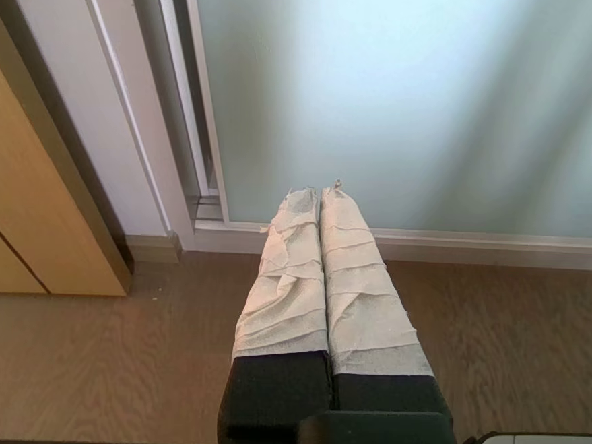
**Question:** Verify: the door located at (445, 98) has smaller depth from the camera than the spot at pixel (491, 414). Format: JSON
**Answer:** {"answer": true}

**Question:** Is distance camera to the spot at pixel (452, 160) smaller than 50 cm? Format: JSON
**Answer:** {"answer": false}

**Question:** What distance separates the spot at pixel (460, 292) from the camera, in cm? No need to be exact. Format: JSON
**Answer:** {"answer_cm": 87}

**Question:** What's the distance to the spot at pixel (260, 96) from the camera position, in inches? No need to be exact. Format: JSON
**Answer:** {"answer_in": 24}

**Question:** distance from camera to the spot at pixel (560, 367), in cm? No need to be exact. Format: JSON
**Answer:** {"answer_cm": 78}

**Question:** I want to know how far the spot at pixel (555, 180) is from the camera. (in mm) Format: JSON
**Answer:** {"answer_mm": 744}

